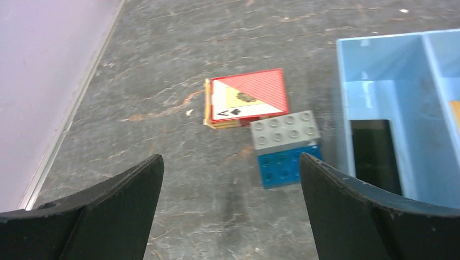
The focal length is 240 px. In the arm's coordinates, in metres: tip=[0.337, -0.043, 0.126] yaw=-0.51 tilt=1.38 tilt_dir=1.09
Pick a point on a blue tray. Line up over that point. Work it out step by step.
Blue tray: pixel (400, 69)
Going straight down, the gripper lands at: (251, 198)
Gap right in the picture ≈ 0.170 m
Gap up in the picture ≈ 0.122 m
Picture right, in the arm's axes = (cos(yaw), sin(yaw)) = (cos(-0.51), sin(-0.51)) = (0.873, -0.488)
Picture up, in the arm's axes = (-sin(yaw), cos(yaw)) = (0.488, 0.873)
Move = gap right * picture right + gap up * picture up = 0.170 * (0.873, -0.488) + 0.122 * (0.488, 0.873) = (0.208, 0.024) m
Target = tip + move = (0.337, -0.043) + (0.208, 0.024) = (0.545, -0.019) m
Length of the move = sqrt(0.208^2 + 0.024^2) = 0.209 m
Lined up to begin with (within 0.02 m)? 0.209 >= 0.02, so no
